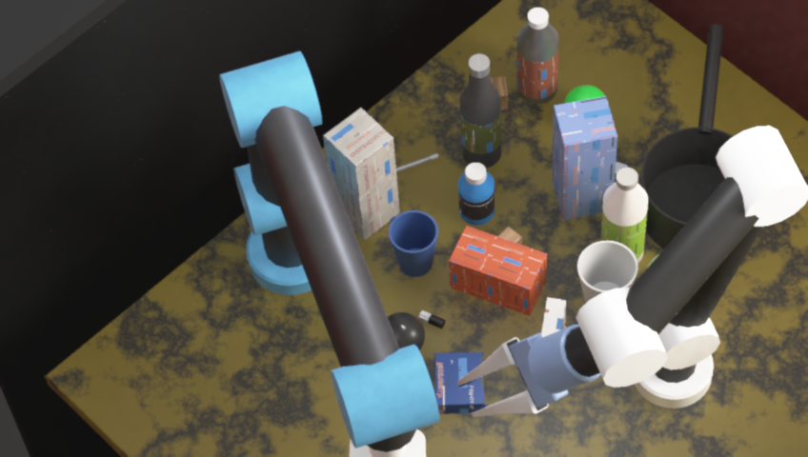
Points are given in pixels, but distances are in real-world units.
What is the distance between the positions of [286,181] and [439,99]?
0.679m

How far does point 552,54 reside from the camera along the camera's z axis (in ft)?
11.189

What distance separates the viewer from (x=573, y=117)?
10.670 feet

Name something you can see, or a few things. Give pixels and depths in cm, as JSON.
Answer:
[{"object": "box", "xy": [449, 385], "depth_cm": 323.4}]

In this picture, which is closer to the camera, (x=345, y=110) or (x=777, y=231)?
(x=777, y=231)

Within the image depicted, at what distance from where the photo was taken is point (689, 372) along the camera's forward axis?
3.201 metres

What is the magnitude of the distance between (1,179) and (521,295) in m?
0.744

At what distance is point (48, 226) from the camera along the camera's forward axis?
3342 mm

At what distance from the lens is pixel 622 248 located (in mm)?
3268

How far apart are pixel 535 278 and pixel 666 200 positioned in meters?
0.268

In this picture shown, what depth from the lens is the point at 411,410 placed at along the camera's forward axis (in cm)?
277.0

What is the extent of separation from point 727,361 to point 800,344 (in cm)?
10.8

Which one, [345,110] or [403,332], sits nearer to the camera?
[403,332]

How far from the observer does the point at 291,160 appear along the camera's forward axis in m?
2.890

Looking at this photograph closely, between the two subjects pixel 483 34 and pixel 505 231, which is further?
pixel 483 34

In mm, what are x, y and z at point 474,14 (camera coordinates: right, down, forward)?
(118, -361, 3908)

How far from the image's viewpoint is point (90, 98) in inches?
126.51

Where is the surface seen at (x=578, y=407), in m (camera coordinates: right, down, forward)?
(0.245, 0.251, 3.238)
